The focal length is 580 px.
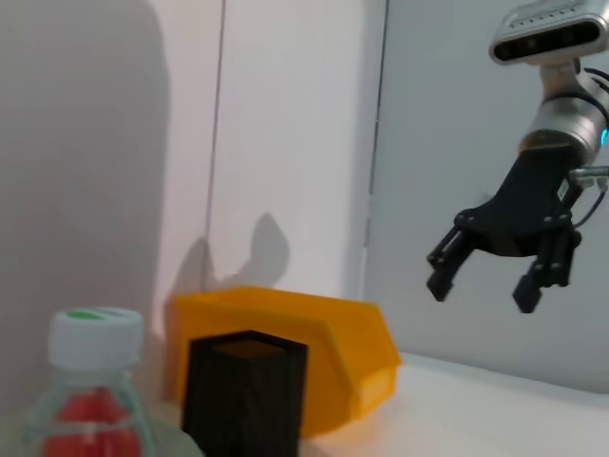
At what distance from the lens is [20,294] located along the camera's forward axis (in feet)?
1.62

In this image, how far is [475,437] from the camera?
0.61 m

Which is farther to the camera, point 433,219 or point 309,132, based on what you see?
point 433,219

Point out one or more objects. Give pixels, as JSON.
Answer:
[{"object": "trash can", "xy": [285, 333]}]

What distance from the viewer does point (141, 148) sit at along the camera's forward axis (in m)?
0.59

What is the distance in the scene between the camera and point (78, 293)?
0.54 m

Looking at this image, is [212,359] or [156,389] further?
[156,389]

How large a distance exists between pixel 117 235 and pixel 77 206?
0.05 metres

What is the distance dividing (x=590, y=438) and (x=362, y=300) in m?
0.45

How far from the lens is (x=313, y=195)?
2.820 ft

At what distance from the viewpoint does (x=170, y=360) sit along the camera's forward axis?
0.65 meters

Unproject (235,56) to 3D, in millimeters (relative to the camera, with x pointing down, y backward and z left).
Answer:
(-208, -694, 75)

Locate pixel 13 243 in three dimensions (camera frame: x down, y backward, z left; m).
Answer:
(0.010, -0.487, 0.236)

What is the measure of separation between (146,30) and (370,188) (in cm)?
51.9

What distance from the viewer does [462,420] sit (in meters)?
0.66

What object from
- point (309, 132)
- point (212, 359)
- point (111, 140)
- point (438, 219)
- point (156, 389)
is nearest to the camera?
point (212, 359)

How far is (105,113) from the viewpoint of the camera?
1.804 feet

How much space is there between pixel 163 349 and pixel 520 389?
488 mm
